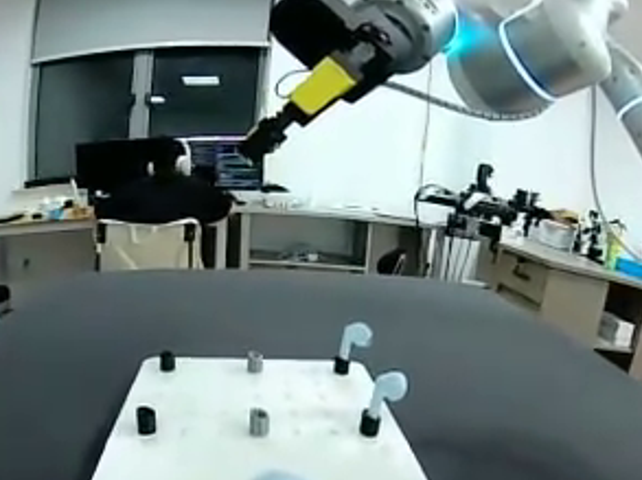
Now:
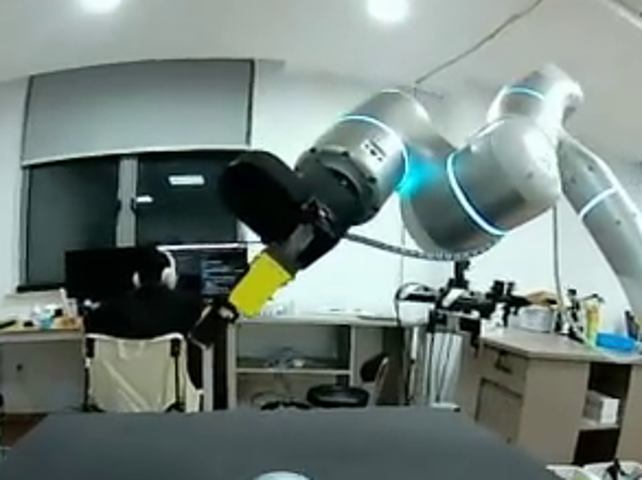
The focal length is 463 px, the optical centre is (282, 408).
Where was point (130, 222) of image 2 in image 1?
[144, 116]
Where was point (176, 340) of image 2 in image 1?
[190, 225]
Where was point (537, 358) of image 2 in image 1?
[558, 268]
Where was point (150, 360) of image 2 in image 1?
[162, 244]
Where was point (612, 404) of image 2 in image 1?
[627, 328]
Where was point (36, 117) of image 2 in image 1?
[47, 15]
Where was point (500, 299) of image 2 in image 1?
[522, 208]
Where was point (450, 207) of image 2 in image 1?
[501, 68]
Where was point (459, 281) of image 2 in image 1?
[481, 187]
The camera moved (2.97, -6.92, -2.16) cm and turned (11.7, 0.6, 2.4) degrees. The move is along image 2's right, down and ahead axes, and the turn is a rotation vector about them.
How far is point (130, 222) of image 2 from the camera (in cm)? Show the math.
Same point in image 1: (144, 116)
Lens distortion: too large to triangulate
Estimated depth ≈ 272.3 cm
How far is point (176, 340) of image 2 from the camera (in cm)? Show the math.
Same point in image 1: (190, 225)
Lens distortion: too large to triangulate
Estimated depth ≈ 175.4 cm
